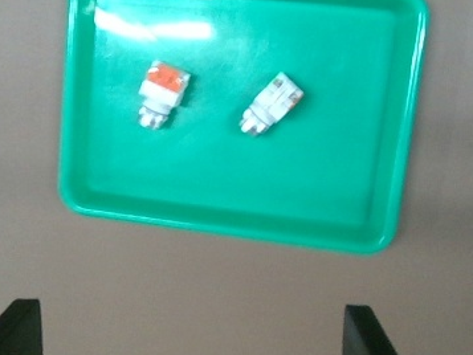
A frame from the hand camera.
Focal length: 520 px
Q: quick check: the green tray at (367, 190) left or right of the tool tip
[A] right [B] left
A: A
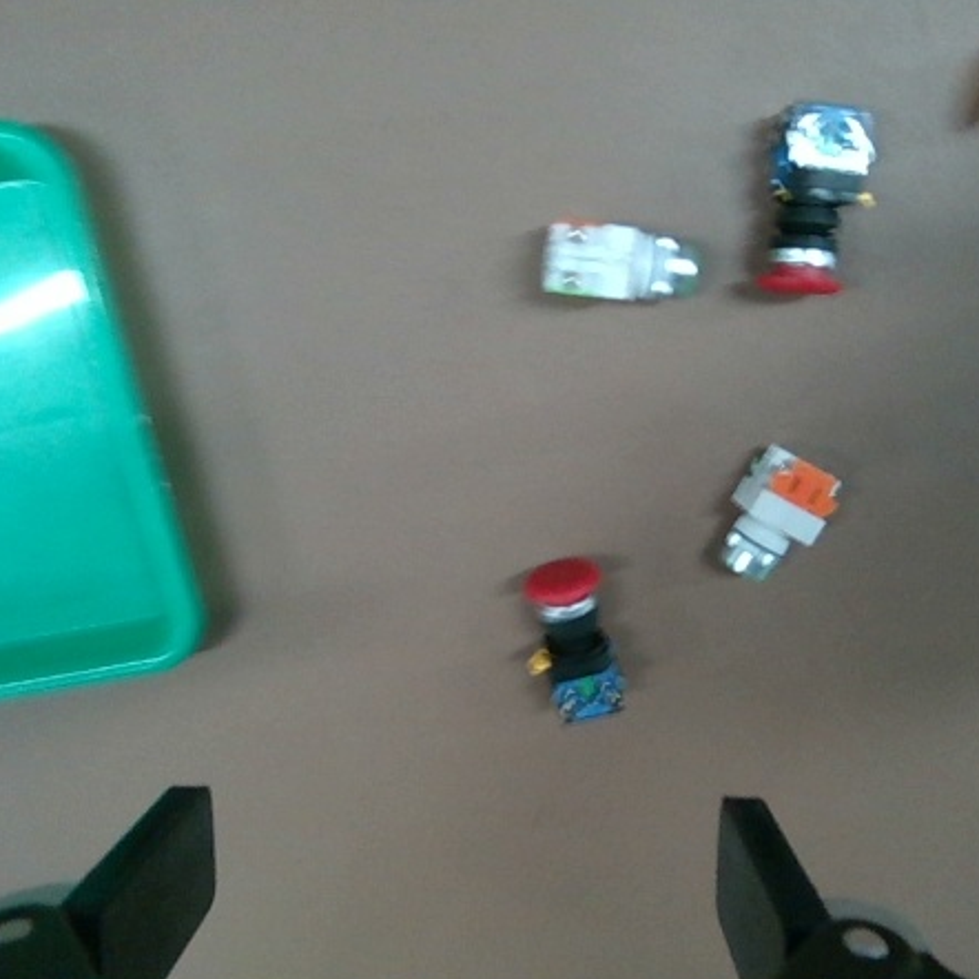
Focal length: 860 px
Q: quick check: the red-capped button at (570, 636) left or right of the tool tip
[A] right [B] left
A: A
